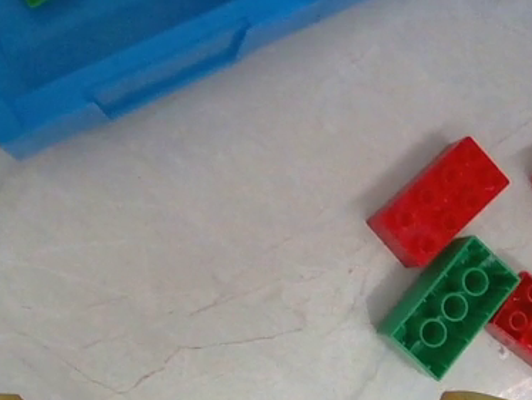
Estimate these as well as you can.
### Suppose the image is rotated 180 degrees. Which of the green lego located at 464,288 or the red lego located at 423,218 would end up nearer the top edge?
The green lego

### If a banner gradually covered the image from the bottom up, which of the green lego located at 464,288 or the red lego located at 423,218 would be hidden first?
The green lego

